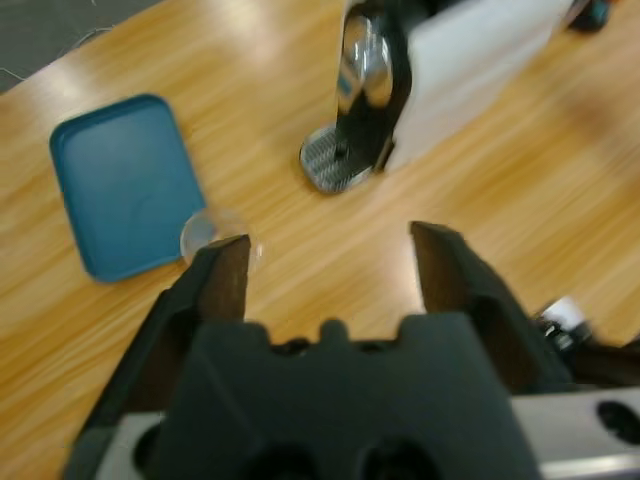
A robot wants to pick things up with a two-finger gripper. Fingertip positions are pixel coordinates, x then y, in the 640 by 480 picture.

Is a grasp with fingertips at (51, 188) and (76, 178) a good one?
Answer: Yes

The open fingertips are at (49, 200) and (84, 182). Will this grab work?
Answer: Yes

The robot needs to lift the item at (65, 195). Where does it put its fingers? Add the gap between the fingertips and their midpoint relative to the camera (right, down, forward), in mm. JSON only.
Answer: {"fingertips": [[62, 212], [82, 205]], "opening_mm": 27, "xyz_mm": [-336, -67, 388]}

